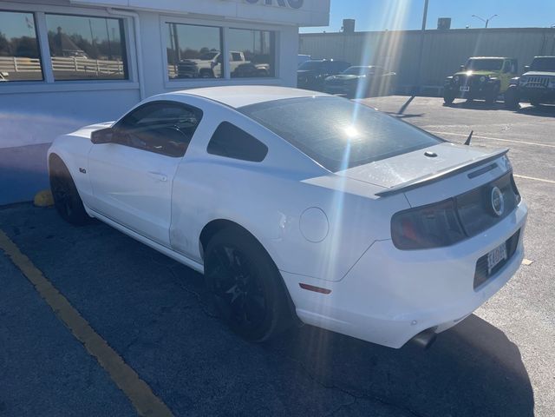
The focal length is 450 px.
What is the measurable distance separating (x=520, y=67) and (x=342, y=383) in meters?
30.8

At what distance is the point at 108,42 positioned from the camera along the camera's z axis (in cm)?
752

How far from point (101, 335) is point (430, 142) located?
2.75m

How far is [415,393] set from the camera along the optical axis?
8.50ft

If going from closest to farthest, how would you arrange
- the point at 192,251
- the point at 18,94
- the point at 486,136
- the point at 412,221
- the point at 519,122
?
1. the point at 412,221
2. the point at 192,251
3. the point at 18,94
4. the point at 486,136
5. the point at 519,122

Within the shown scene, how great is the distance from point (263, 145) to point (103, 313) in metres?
1.78

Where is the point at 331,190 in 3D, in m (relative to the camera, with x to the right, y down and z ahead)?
(0.30, -0.10, 2.45)

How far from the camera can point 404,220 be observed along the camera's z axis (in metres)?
2.30

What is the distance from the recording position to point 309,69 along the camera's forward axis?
24.1m

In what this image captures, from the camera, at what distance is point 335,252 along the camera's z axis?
2402 millimetres

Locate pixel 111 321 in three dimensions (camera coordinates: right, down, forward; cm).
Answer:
(-121, 83, 326)

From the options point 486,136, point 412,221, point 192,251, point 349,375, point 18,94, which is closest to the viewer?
point 412,221

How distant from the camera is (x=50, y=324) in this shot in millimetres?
3207

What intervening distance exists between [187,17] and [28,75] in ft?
9.91

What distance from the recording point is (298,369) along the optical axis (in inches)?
110

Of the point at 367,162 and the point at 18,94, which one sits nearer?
the point at 367,162

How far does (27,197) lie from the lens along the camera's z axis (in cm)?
629

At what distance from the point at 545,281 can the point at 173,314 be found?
3.11 metres

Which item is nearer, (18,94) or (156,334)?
(156,334)

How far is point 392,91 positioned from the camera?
26.9 m

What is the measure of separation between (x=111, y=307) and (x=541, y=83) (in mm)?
18343

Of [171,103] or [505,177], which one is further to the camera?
[171,103]

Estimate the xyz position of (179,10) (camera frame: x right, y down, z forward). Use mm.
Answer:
(-1655, -3347, 7570)
